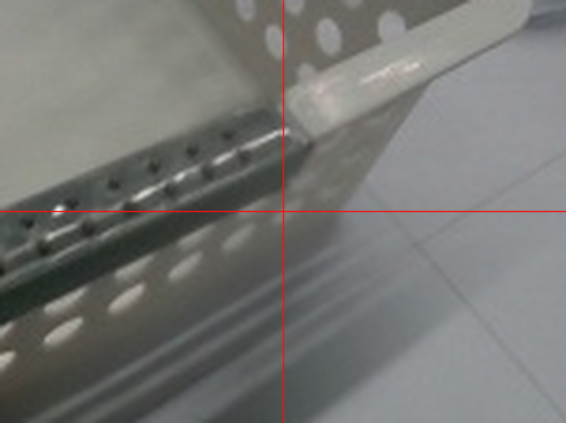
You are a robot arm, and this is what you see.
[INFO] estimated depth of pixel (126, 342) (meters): 0.186
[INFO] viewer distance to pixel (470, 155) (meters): 0.245
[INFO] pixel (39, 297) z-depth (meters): 0.104
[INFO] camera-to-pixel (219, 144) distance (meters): 0.117
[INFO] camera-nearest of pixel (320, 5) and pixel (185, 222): pixel (185, 222)
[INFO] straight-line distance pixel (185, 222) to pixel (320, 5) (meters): 0.101
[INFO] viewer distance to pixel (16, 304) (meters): 0.102
